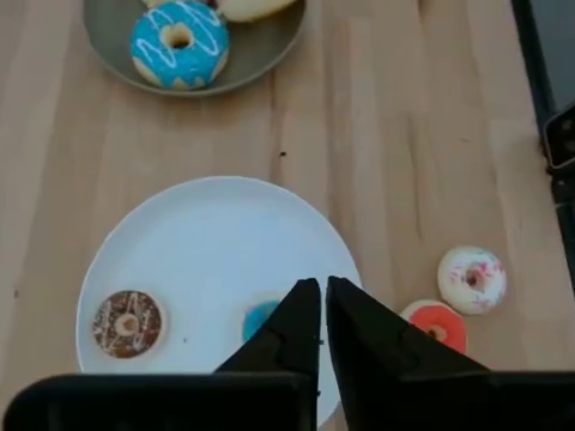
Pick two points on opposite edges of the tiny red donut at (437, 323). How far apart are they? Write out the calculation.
Physical size ≈ 4.4 cm
Edges: (411, 303), (466, 338)
Size in pixels = √((466 − 411)² + (338 − 303)²) = 65 px
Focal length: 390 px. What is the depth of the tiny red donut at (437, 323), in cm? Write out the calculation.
Distance = focal length × physical size ÷ size in pixels = 390 × 4.4 ÷ 65 = 26.4 cm
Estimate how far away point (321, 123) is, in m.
0.343
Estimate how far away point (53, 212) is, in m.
0.313
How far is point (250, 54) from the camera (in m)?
0.352
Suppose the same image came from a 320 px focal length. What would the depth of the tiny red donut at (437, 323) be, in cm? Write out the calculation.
Distance = focal length × physical size ÷ size in pixels = 320 × 4.4 ÷ 65 = 21.7 cm
